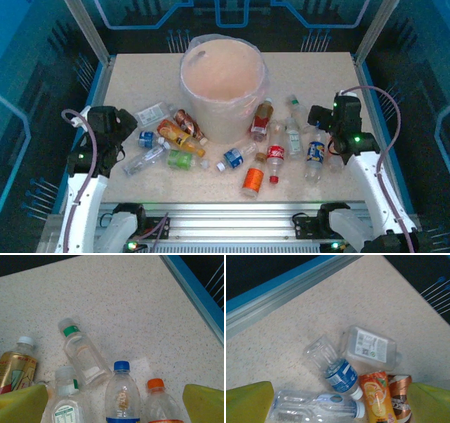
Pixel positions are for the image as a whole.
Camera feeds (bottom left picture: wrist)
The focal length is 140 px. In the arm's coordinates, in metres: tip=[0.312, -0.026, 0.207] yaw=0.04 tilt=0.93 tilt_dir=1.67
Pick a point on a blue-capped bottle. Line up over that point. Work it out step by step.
Blue-capped bottle: pixel (122, 393)
Going straight down, the gripper lands at: (121, 401)
Error right in the image ≈ 0.002 m
Error up in the image ≈ 0.012 m
Image right, in the arm's axes = (cos(yaw), sin(yaw)) = (cos(0.04), sin(0.04)) = (0.999, 0.040)
Image up, in the arm's axes = (-sin(yaw), cos(yaw)) = (-0.040, 0.999)
Move = error right * image right + error up * image up = 0.002 * (0.999, 0.040) + 0.012 * (-0.040, 0.999) = (0.002, 0.012) m
Goal = tip + move = (0.312, -0.026) + (0.002, 0.012) = (0.314, -0.014) m
Distance to move = sqrt(0.002^2 + 0.012^2) = 0.012 m
Already lined up (within 0.02 m)? 0.012 < 0.02, so yes
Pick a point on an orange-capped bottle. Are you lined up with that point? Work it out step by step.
Orange-capped bottle: pixel (156, 395)
Going straight down, the gripper lands at: (121, 401)
Error right in the image ≈ 0.060 m
Error up in the image ≈ 0.010 m
Image right, in the arm's axes = (cos(yaw), sin(yaw)) = (cos(0.04), sin(0.04)) = (0.999, 0.040)
Image up, in the arm's axes = (-sin(yaw), cos(yaw)) = (-0.040, 0.999)
Move = error right * image right + error up * image up = 0.060 * (0.999, 0.040) + 0.010 * (-0.040, 0.999) = (0.060, 0.012) m
Goal = tip + move = (0.312, -0.026) + (0.060, 0.012) = (0.372, -0.014) m
Distance to move = sqrt(0.060^2 + 0.012^2) = 0.061 m
Lined up (within 0.02 m)? 0.061 >= 0.02, so no
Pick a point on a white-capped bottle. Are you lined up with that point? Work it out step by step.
White-capped bottle: pixel (66, 403)
Going straight down, the gripper lands at: (121, 401)
Error right in the image ≈ -0.090 m
Error up in the image ≈ -0.003 m
Image right, in the arm's axes = (cos(yaw), sin(yaw)) = (cos(0.04), sin(0.04)) = (0.999, 0.040)
Image up, in the arm's axes = (-sin(yaw), cos(yaw)) = (-0.040, 0.999)
Move = error right * image right + error up * image up = -0.090 * (0.999, 0.040) + (-0.003) * (-0.040, 0.999) = (-0.090, -0.007) m
Goal = tip + move = (0.312, -0.026) + (-0.090, -0.007) = (0.222, -0.033) m
Distance to move = sqrt((-0.090)^2 + (-0.007)^2) = 0.090 m
Lined up (within 0.02 m)? 0.090 >= 0.02, so no
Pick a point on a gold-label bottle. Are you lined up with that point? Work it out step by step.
Gold-label bottle: pixel (15, 367)
Going straight down, the gripper lands at: (121, 401)
Error right in the image ≈ -0.195 m
Error up in the image ≈ 0.060 m
Image right, in the arm's axes = (cos(yaw), sin(yaw)) = (cos(0.04), sin(0.04)) = (0.999, 0.040)
Image up, in the arm's axes = (-sin(yaw), cos(yaw)) = (-0.040, 0.999)
Move = error right * image right + error up * image up = -0.195 * (0.999, 0.040) + 0.060 * (-0.040, 0.999) = (-0.197, 0.052) m
Goal = tip + move = (0.312, -0.026) + (-0.197, 0.052) = (0.115, 0.026) m
Distance to move = sqrt((-0.197)^2 + 0.052^2) = 0.204 m
Lined up (within 0.02 m)? 0.204 >= 0.02, so no
